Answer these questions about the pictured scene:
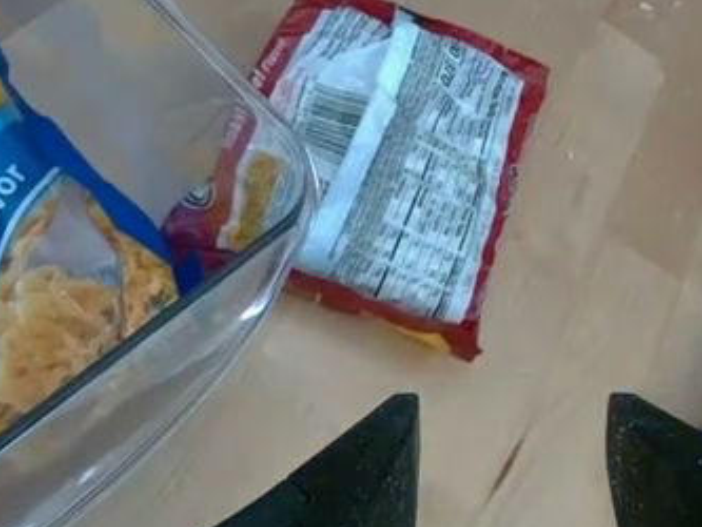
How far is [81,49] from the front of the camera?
0.915 feet

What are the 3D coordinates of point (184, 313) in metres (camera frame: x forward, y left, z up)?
(0.136, 0.031, -0.010)

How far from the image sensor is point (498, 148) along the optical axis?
27.8 centimetres

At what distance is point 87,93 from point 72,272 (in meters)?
0.102

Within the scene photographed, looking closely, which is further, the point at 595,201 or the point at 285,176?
the point at 595,201

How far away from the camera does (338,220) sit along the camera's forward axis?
9.50 inches

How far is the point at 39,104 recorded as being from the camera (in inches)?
10.39

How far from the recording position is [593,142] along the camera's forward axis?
0.329 metres

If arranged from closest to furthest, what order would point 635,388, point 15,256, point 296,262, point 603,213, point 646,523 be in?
point 646,523 → point 15,256 → point 296,262 → point 635,388 → point 603,213

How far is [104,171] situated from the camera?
0.259 metres

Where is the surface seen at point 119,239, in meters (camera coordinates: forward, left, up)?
(0.210, 0.066, 0.007)

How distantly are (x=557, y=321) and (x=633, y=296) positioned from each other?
0.045m

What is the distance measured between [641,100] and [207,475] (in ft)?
0.935

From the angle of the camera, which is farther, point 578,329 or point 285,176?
point 578,329

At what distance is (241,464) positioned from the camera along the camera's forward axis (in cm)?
22.6

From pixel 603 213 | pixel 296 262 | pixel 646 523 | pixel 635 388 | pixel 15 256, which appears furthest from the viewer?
pixel 603 213

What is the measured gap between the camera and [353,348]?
9.94 inches

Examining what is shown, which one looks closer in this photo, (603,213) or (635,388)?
(635,388)

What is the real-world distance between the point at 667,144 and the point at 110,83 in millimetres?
264

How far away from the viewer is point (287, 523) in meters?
0.065

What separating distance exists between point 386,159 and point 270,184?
0.044 meters

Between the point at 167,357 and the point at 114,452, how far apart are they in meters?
0.023

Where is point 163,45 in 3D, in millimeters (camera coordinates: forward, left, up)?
(289, 73, 86)
